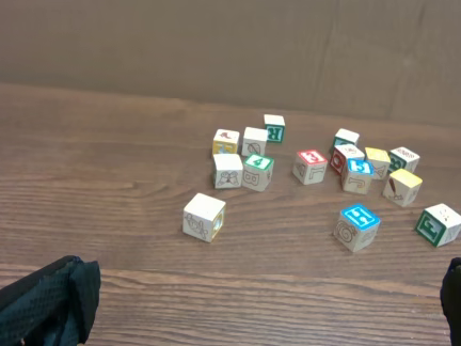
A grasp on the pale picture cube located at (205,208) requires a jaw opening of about 0.041 m.
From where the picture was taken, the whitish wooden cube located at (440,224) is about 0.354 m away.
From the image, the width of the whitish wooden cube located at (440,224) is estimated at 0.042 m.
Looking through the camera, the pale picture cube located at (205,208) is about 0.323 m away.
